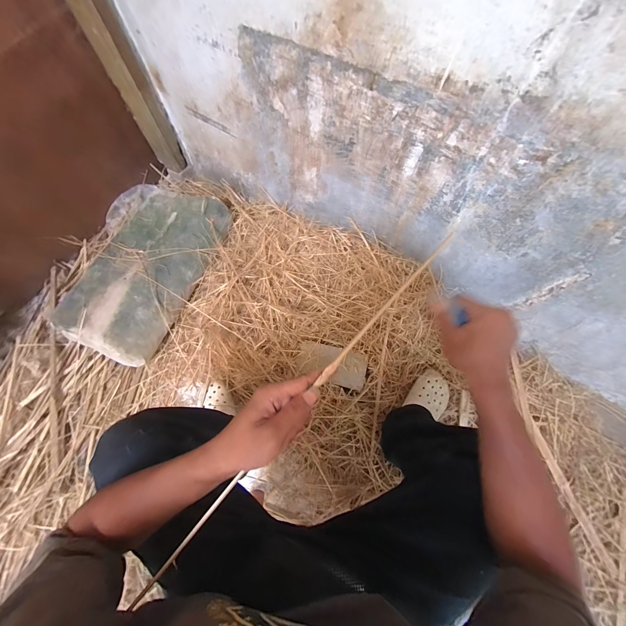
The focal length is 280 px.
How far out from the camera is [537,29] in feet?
1.18

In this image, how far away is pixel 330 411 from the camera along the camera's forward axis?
32.02 inches

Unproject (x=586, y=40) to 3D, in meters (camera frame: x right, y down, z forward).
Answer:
(0.337, -0.336, 0.346)

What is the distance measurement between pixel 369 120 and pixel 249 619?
31.03 inches

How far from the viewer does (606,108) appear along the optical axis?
1.258ft

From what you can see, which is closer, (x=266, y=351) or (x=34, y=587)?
(x=34, y=587)

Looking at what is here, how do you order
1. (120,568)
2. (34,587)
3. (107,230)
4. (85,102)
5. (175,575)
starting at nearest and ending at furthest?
(34,587)
(120,568)
(175,575)
(85,102)
(107,230)

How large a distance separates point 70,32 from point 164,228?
1.709 ft

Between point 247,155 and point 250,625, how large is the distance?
3.325ft

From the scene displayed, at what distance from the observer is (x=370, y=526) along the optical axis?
474 millimetres

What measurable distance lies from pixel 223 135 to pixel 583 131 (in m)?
0.87

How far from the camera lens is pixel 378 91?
20.63 inches

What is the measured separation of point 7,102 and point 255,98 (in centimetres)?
67.2

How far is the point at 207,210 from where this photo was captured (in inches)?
37.29

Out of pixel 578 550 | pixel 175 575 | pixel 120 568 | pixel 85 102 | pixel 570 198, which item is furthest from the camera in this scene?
pixel 85 102

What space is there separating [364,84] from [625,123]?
1.313ft

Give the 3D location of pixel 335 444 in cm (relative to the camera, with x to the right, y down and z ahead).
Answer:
(6.6, 37.4, 80.0)

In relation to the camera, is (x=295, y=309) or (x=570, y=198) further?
(x=295, y=309)

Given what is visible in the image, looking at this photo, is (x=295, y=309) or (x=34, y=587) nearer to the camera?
(x=34, y=587)

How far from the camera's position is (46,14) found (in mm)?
694

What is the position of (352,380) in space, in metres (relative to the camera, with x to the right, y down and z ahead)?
(0.116, 0.196, 0.818)

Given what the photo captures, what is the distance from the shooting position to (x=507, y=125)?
0.46 m

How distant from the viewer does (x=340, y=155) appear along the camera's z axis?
2.264ft
